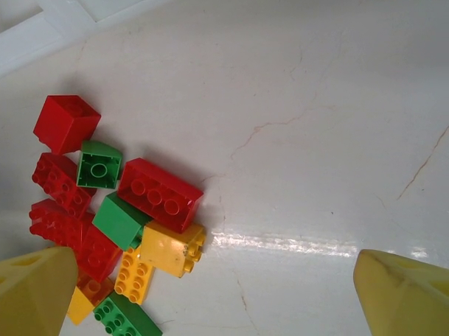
Question: Moving the orange-yellow brick at (133,280) the least distance sideways to touch a side border, which border, left or right, would it touch?
Answer: left

Question: Would pushing the orange-yellow brick at (133,280) toward the gripper mean moving it rightward in the camera's view?
Answer: yes

Question: With x increasing rightward, is the step dx from the green block at (100,161) to the image centre positive?
Answer: yes

